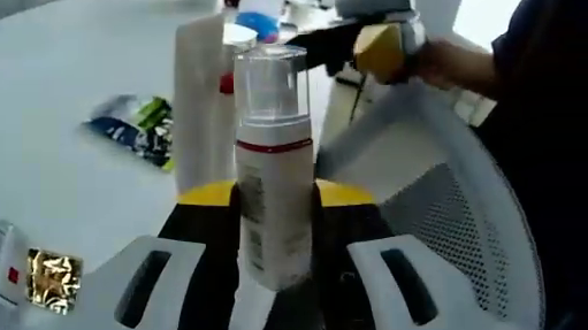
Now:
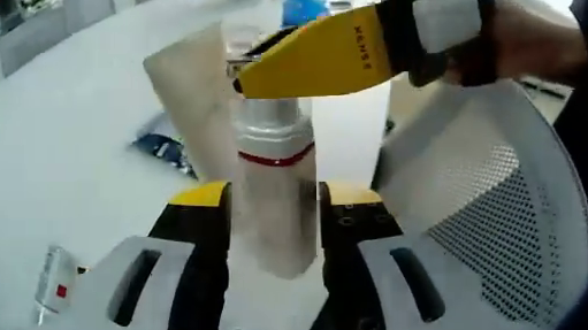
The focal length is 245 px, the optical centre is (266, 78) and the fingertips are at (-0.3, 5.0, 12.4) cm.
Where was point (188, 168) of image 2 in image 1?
[143, 152]
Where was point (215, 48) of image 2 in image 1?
[218, 39]
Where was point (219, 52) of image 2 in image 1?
[219, 43]
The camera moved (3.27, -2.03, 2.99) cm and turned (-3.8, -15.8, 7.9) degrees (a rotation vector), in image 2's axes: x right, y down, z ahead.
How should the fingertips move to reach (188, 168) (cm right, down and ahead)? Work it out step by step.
Match in image 1: (143, 152)
Lens distortion: too large to triangulate
Depth ~ 26.5 cm
Right of the camera ~ -9.3 cm
Down from the camera ~ 10.6 cm
From the fingertips = (right, down, depth) - fingertips = (-9.3, 10.6, 26.5) - (-0.3, 5.0, 12.4) = (-9.0, 5.6, 14.1) cm
Between the fingers? no
